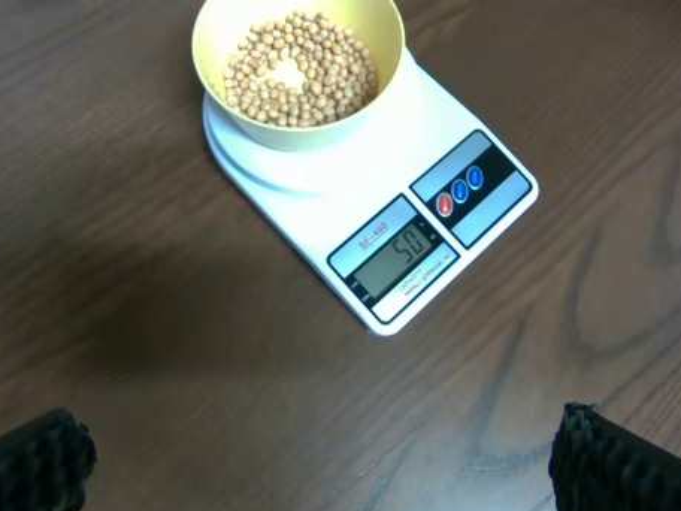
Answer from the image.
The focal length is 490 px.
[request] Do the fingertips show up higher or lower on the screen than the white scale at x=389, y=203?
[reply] lower
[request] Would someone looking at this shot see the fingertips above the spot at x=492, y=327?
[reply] no
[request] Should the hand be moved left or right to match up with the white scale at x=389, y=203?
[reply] right
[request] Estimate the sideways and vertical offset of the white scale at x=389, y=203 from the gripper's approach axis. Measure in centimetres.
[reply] right by 4.1 / down by 2.6
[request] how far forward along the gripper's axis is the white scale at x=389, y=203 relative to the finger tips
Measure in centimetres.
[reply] 22.5
